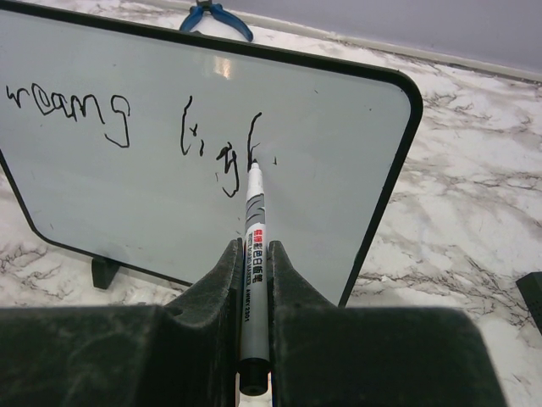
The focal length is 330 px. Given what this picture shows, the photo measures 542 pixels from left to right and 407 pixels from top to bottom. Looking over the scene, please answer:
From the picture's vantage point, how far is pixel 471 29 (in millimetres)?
522

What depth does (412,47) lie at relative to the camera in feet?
1.840

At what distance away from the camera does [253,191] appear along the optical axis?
0.171m

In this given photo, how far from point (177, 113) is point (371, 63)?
16.86 inches

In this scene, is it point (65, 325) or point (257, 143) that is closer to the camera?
point (65, 325)

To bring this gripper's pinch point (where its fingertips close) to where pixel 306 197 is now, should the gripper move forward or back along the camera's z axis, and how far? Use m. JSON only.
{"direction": "forward", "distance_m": 0.061}

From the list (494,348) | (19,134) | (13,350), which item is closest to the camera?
(13,350)

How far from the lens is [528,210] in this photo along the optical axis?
37.8 centimetres

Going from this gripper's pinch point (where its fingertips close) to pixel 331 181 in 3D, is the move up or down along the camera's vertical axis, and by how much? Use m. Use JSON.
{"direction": "up", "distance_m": 0.034}

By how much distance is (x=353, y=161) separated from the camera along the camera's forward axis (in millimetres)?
187

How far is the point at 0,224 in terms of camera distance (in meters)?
0.350

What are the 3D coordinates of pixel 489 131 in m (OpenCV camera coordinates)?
(0.296, -0.102, 0.448)

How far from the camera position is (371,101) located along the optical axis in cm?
16.6

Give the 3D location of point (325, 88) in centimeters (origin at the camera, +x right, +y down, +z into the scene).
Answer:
(2.6, -6.0, 16.8)

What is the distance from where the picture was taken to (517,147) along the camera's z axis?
17.02 inches

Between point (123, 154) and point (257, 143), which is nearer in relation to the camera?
point (257, 143)

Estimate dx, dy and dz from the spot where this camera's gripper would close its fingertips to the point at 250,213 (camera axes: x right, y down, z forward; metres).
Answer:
(-0.005, -0.016, 0.008)

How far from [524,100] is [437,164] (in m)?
0.211

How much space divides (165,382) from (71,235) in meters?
0.311

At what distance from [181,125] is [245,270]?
0.120m

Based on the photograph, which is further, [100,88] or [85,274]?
[85,274]

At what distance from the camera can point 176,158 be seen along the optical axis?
219 millimetres

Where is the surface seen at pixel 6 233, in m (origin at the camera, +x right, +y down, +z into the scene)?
(-0.281, 0.029, 0.344)

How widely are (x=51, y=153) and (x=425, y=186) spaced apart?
378mm

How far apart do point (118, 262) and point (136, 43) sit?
0.663 ft

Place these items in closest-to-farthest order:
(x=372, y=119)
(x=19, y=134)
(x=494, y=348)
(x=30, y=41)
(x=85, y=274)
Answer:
(x=372, y=119)
(x=30, y=41)
(x=19, y=134)
(x=494, y=348)
(x=85, y=274)

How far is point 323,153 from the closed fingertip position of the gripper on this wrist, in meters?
0.072
